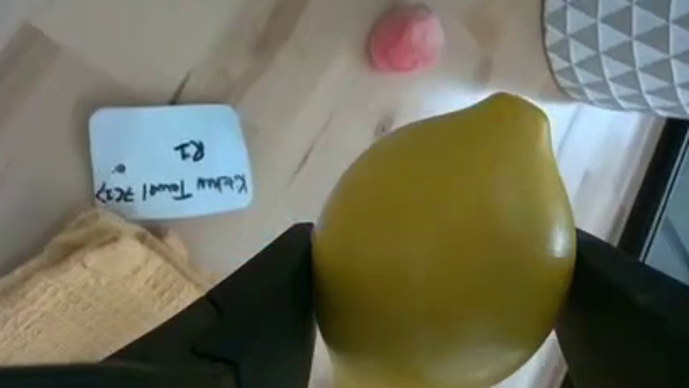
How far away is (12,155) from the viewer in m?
0.15

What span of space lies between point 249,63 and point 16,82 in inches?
2.69

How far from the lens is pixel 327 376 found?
24.5 cm

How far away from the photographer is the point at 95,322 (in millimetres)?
168

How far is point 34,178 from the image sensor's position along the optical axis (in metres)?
0.16

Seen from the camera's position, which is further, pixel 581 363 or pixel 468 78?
pixel 468 78

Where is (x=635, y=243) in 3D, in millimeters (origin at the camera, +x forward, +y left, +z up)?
(415, -228, -39)

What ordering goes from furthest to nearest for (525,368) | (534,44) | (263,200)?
(525,368) → (534,44) → (263,200)

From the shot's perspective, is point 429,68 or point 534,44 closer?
point 429,68

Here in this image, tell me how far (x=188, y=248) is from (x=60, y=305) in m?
0.04

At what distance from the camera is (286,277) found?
0.08 m

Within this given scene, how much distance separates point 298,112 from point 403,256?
0.13m

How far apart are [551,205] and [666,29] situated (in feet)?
0.70

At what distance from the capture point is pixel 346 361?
94 mm

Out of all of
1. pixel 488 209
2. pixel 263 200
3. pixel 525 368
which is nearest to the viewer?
pixel 488 209

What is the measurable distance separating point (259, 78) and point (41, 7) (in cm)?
6.8

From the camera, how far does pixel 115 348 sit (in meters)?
0.17

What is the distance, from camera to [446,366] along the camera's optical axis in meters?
0.09

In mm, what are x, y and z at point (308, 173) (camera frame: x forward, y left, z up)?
(214, 13, 8)

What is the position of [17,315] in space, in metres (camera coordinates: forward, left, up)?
(0.156, 0.086, -0.032)

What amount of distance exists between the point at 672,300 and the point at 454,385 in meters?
0.04

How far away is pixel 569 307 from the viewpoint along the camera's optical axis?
0.09 meters

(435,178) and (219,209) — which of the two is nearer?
(435,178)
